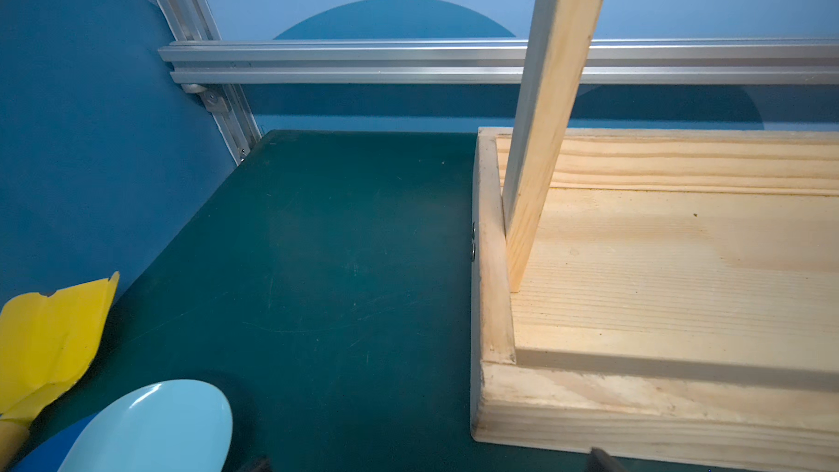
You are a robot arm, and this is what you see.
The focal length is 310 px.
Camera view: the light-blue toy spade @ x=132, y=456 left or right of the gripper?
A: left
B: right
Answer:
A
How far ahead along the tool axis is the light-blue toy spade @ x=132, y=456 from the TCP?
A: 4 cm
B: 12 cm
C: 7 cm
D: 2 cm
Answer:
A
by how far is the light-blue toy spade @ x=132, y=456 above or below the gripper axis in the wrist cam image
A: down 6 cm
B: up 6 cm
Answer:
A
